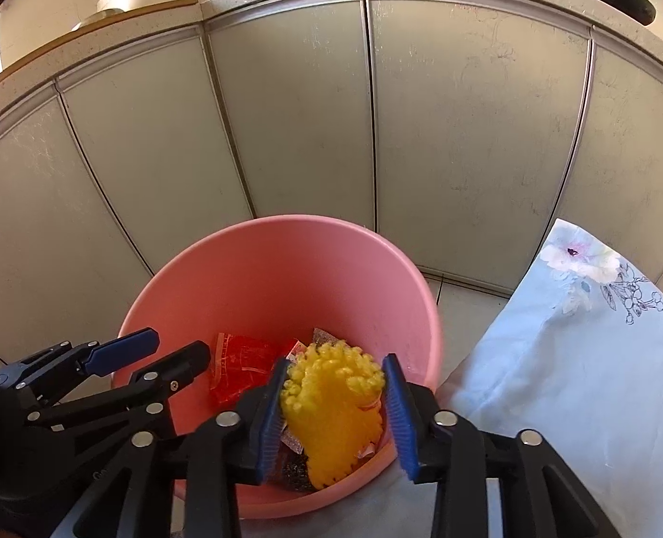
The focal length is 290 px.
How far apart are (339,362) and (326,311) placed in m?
0.200

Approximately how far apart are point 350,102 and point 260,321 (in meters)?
0.458

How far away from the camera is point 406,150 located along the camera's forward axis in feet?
1.805

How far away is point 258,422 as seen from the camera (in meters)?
0.077

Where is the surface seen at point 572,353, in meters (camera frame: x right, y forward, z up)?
(0.167, 0.146, -0.055)

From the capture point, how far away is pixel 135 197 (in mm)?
484

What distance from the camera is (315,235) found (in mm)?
251

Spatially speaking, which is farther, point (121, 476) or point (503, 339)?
point (503, 339)

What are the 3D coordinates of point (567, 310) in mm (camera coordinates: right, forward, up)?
(172, 161, -27)

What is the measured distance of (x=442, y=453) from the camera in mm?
63

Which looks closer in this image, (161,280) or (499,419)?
(499,419)

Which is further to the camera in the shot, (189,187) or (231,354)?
(189,187)

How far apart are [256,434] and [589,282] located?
0.258 m

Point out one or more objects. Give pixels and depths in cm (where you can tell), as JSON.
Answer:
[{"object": "red wrapper", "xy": [240, 360], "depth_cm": 27.4}, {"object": "pale blue flowered cloth", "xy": [588, 355]}, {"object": "pink bin", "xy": [259, 269], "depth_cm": 27.3}, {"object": "yellow nubby cloth", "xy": [330, 412]}]

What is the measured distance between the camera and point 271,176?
2.458 ft

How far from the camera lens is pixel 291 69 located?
502 millimetres

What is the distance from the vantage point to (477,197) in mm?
552

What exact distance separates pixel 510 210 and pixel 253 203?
694 millimetres
